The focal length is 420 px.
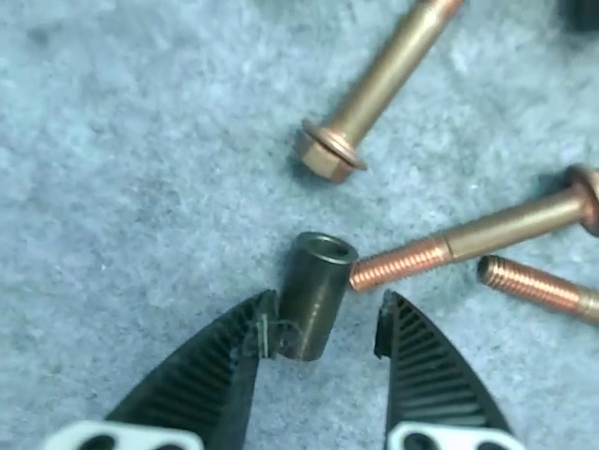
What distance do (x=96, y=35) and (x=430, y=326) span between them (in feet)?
0.372

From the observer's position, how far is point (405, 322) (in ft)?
0.365

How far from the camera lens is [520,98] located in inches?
4.34

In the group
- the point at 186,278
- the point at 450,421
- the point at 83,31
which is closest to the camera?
the point at 450,421

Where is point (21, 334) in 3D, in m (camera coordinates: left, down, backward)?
(0.094, 0.035, -0.137)

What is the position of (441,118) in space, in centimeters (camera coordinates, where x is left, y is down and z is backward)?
(-3.5, -2.8, -11.3)

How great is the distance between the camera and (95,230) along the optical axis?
12.5cm

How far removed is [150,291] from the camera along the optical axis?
132 mm

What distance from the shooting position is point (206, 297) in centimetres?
13.2

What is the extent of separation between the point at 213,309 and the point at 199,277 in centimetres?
1.2

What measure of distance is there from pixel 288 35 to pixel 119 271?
85mm

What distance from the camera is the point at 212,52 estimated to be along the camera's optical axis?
109mm

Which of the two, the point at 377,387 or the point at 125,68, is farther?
the point at 377,387

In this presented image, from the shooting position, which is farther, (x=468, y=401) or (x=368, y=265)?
(x=368, y=265)

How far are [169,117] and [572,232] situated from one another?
11.7cm

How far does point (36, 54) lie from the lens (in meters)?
0.110

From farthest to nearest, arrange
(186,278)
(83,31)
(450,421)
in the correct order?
1. (186,278)
2. (83,31)
3. (450,421)

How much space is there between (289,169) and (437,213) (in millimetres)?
44

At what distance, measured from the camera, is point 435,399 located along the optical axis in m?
0.085

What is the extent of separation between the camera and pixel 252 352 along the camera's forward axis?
0.343 feet

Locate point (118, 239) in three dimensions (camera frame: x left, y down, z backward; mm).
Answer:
(57, 4, -126)

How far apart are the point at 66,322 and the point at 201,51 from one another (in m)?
0.095
